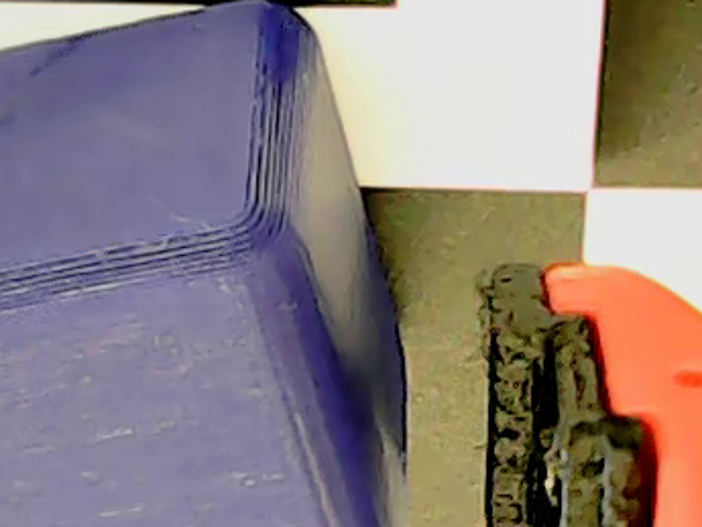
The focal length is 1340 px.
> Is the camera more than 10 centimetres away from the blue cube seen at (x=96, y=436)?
no
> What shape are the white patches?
The white patches look square or rectangular.
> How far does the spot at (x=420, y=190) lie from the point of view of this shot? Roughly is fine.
about 9 centimetres
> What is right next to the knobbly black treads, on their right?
A smooth orange-red object
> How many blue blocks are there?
Just one
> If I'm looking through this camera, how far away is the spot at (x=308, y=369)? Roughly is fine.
about 7 centimetres
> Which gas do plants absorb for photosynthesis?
Carbon dioxide
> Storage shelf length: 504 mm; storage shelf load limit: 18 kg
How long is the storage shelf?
The storage shelf is 504 mm long.
